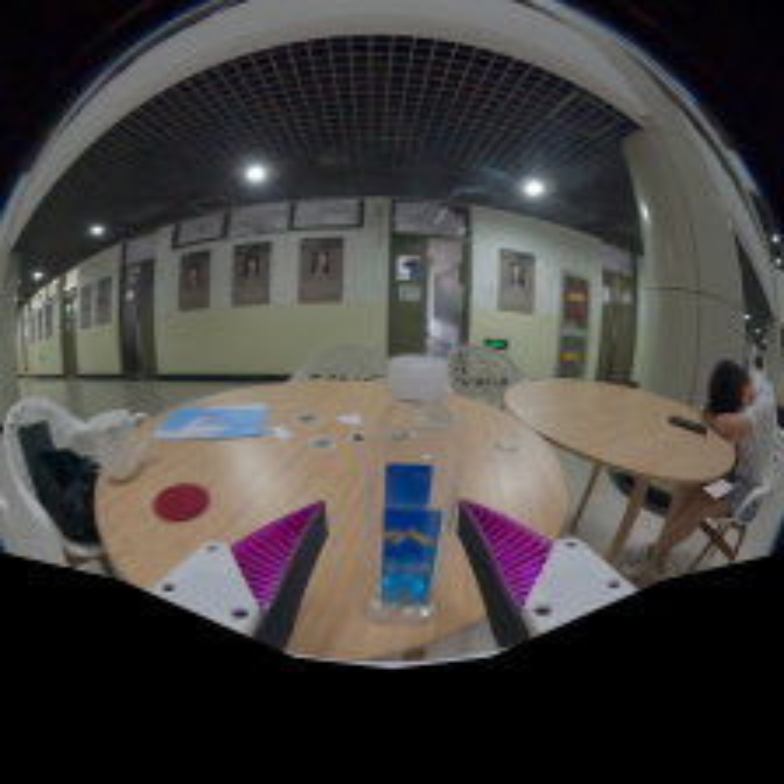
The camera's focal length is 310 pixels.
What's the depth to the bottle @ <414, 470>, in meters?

0.170 meters

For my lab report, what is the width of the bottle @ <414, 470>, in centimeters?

5.0 centimeters

